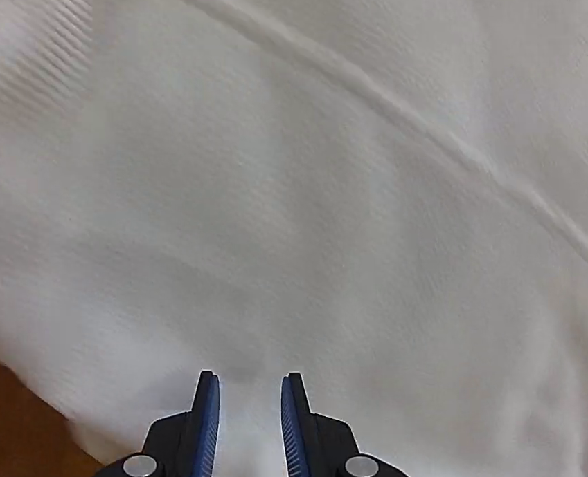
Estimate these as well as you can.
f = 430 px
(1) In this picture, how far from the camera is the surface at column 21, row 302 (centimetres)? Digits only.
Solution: 11.8
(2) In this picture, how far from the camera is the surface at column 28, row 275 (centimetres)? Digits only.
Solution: 11.7
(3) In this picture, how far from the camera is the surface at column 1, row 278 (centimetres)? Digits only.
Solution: 11.4
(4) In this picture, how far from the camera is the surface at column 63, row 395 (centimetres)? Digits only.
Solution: 12.5
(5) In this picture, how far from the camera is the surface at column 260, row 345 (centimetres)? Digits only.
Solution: 14.6
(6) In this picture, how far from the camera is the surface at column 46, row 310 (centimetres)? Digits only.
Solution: 12.1
